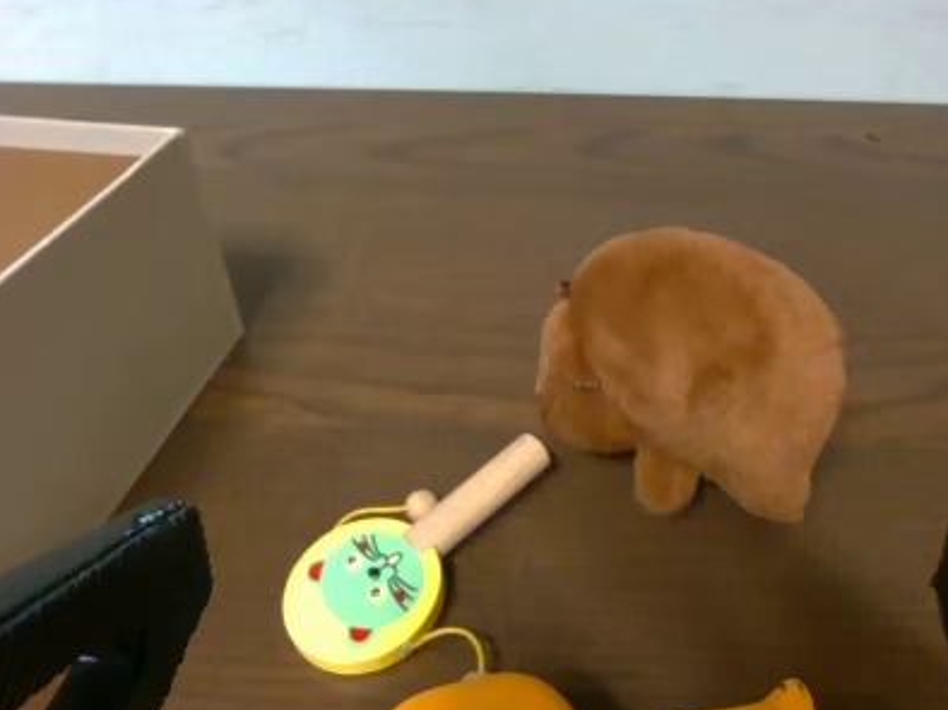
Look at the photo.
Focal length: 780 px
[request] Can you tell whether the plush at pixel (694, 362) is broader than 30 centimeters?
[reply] No
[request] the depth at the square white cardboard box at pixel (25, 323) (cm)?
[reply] 23.4 centimeters
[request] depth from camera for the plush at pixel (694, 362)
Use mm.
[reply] 246 millimeters
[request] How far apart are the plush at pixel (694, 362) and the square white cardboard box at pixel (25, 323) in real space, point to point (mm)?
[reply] 204 millimeters
